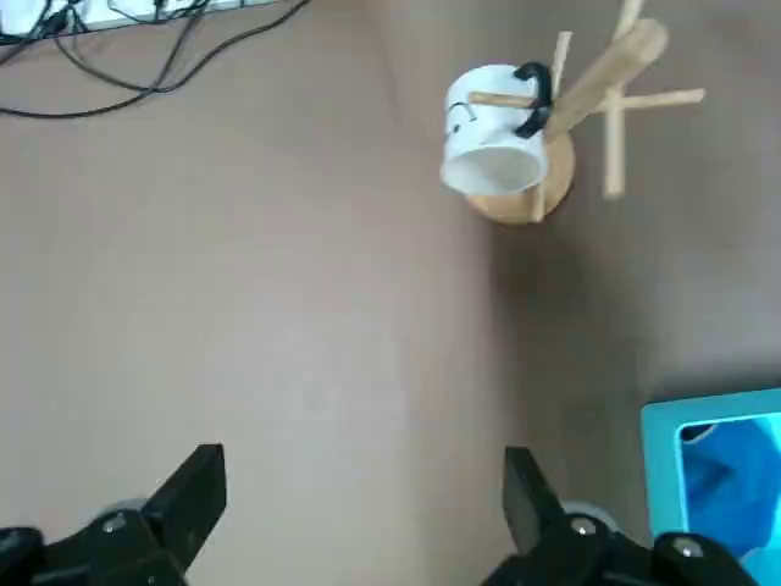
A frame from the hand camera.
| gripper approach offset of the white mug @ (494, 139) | 26.4cm |
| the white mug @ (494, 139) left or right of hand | right |
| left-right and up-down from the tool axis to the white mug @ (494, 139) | 9.0cm to the right / 15.3cm up |
